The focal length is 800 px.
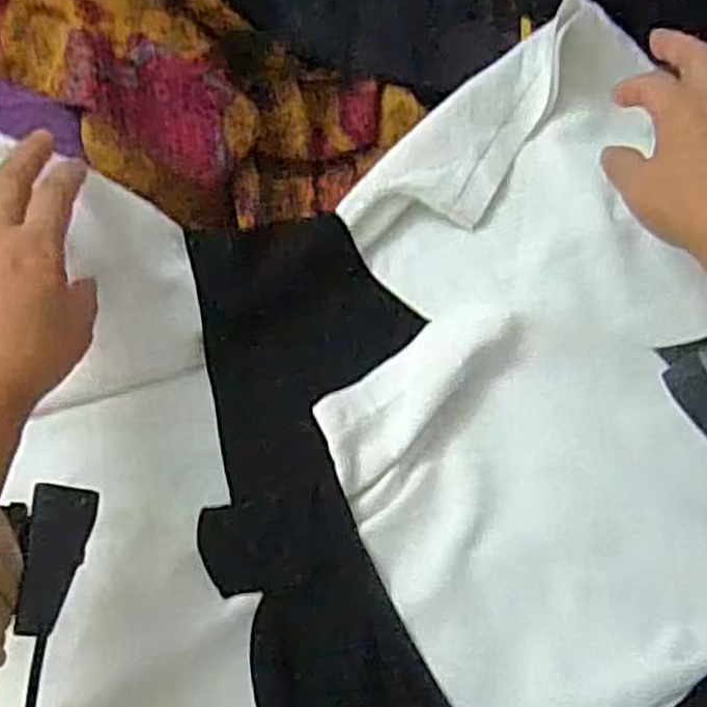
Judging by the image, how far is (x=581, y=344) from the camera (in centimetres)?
50.3

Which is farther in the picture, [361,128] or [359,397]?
[361,128]

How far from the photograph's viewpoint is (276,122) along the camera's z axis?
0.538 m

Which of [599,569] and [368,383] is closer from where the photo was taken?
[599,569]

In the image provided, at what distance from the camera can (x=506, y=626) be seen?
1.469 ft

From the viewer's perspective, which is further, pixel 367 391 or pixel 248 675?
pixel 367 391

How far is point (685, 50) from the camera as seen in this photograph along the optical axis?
450 mm

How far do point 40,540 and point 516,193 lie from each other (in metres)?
0.369

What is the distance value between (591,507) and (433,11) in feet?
1.135

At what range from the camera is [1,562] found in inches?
14.04

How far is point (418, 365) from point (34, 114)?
0.271 m

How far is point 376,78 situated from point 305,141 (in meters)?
0.064

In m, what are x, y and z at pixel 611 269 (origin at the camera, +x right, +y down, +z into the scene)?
(0.171, -0.052, 0.527)

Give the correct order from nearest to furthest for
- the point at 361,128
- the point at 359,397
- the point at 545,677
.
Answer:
the point at 545,677 → the point at 359,397 → the point at 361,128

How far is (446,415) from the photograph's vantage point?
0.490 m

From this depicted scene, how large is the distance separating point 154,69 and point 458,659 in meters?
0.382

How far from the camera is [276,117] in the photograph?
1.760 ft

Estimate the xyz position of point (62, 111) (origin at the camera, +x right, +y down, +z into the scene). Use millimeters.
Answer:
(-169, -139, 506)

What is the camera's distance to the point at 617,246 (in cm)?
53.2

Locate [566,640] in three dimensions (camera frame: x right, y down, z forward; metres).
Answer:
(0.124, 0.167, 0.441)

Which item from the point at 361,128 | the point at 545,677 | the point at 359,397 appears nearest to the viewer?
the point at 545,677

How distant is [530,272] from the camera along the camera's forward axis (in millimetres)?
531

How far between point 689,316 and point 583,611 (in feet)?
0.645
